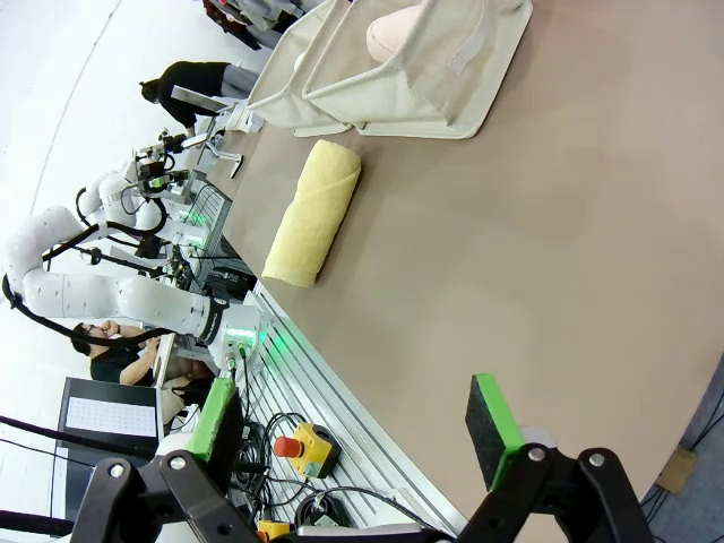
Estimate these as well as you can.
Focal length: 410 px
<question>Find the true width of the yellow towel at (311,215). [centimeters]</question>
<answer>8.0cm</answer>
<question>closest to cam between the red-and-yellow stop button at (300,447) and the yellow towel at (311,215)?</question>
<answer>The yellow towel</answer>
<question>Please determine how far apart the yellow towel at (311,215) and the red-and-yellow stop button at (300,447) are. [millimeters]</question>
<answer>392mm</answer>
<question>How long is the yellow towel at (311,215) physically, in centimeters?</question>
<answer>21.1cm</answer>
